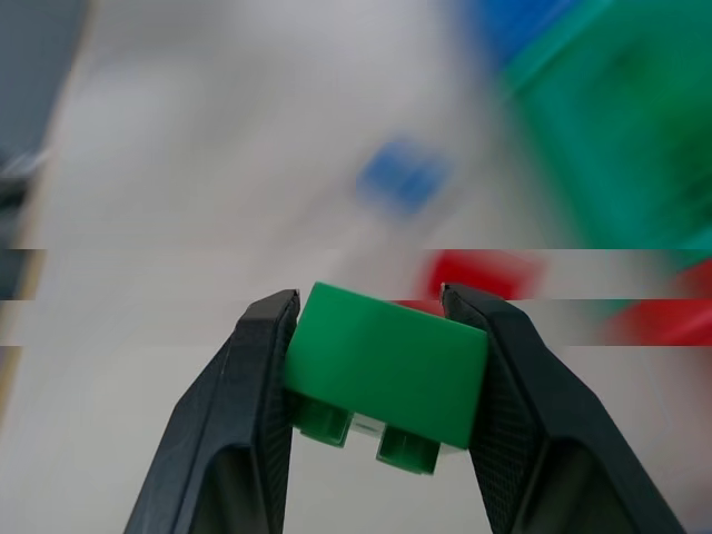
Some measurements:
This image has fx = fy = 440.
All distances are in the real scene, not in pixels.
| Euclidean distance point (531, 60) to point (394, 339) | 19 cm |
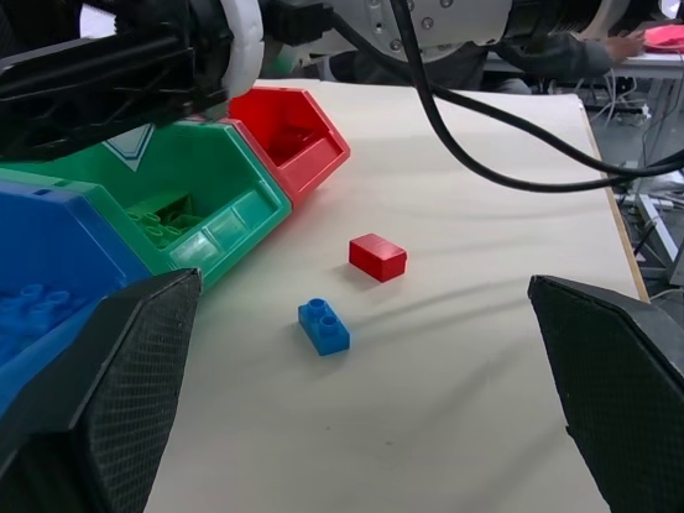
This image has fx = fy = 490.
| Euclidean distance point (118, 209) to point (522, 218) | 28 cm |
